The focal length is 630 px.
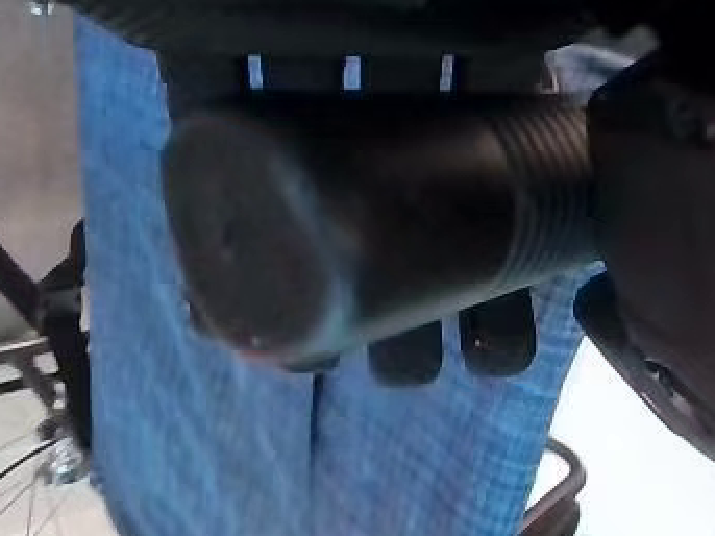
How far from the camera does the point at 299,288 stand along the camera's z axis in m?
0.086

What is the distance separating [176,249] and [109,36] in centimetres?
26.2

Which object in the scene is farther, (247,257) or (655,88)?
(247,257)

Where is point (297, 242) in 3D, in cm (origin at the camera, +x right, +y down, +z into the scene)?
(-0.8, -0.3, 8.3)

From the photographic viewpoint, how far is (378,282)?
0.081m

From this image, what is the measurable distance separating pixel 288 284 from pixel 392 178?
2.1 centimetres

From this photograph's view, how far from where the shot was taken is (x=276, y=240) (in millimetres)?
86

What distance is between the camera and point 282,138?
83 millimetres

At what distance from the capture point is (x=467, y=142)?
0.088 metres

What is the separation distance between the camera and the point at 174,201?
10.6cm

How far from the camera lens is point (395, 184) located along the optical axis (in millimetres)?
82

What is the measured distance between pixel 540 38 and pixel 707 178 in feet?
0.100

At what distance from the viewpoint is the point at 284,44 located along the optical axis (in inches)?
3.20

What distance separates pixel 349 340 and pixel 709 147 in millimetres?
49

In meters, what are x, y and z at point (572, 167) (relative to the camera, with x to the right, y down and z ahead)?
(0.031, -0.015, 0.091)

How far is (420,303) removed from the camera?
86 millimetres

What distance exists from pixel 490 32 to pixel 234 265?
0.164 feet

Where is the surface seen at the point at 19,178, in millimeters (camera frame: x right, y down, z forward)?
(-407, -109, 768)

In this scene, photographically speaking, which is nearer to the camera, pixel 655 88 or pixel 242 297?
pixel 655 88

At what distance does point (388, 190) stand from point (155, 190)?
0.278 meters
